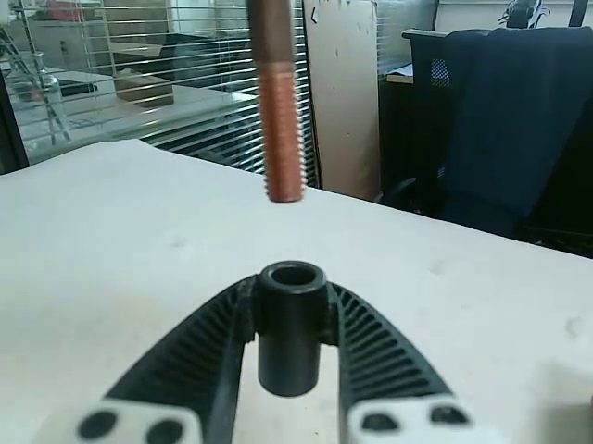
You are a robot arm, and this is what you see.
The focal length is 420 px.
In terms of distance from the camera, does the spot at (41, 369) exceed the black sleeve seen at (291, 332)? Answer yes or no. Yes.
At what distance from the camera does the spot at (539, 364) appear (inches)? 11.2 inches.
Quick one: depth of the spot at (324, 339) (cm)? 12.4 centimetres.
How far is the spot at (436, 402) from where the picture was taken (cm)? 7.9 centimetres.
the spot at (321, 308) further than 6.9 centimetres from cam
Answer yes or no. Yes.
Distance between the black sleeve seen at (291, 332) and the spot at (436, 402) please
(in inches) 2.0 inches.
